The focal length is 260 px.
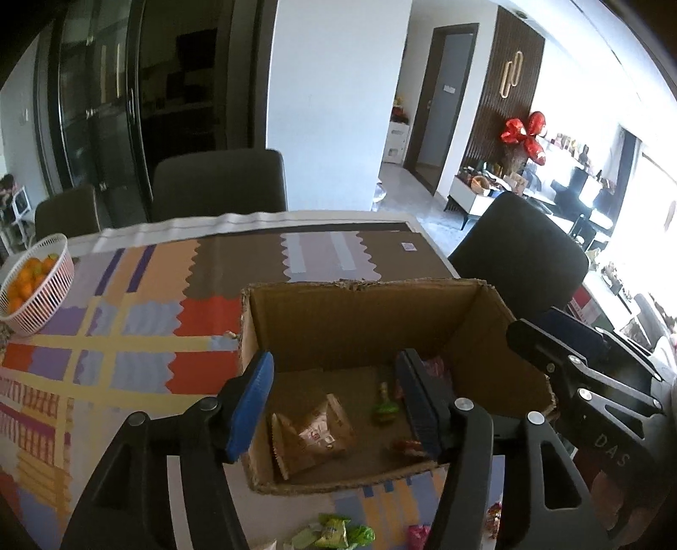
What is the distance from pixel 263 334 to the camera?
0.23 meters

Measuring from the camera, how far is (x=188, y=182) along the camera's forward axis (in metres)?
0.56

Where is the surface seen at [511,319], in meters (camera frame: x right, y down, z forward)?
(0.165, 0.030, 0.202)

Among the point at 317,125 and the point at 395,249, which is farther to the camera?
the point at 317,125

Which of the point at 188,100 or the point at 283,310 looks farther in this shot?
the point at 188,100

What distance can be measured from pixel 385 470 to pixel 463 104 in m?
2.78

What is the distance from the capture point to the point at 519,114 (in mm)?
1613

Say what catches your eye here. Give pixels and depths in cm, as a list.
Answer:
- patterned cloth [127,321]: 30.8 cm
- tan biscuit packet [312,437]: 21.3 cm
- open cardboard box [355,313]: 22.9 cm
- green sweet [384,410]: 26.1 cm
- red wrapper [405,445]: 23.5 cm

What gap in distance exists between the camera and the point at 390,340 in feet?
0.90

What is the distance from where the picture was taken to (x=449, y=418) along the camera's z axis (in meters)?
0.07

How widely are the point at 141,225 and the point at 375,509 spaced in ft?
2.29

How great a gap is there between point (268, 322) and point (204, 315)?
180 millimetres

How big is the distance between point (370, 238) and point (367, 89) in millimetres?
936

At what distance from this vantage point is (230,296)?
14.82 inches

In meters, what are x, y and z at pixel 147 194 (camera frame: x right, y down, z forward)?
(-1.115, -0.554, 1.180)

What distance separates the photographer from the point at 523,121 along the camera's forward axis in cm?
165.9

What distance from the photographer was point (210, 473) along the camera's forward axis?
4.8cm

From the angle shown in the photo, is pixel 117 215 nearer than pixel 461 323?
No
